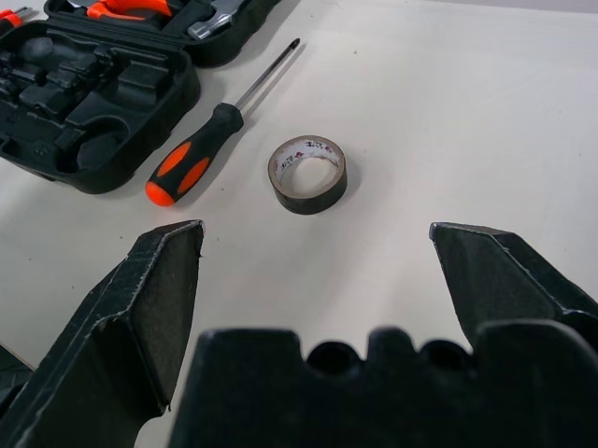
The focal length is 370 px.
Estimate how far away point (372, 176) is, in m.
0.239
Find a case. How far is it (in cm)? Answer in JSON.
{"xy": [96, 92], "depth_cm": 31.5}
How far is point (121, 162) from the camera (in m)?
0.264
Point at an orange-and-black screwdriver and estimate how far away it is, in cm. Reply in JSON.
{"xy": [179, 172], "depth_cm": 24.7}
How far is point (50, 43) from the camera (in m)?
0.376
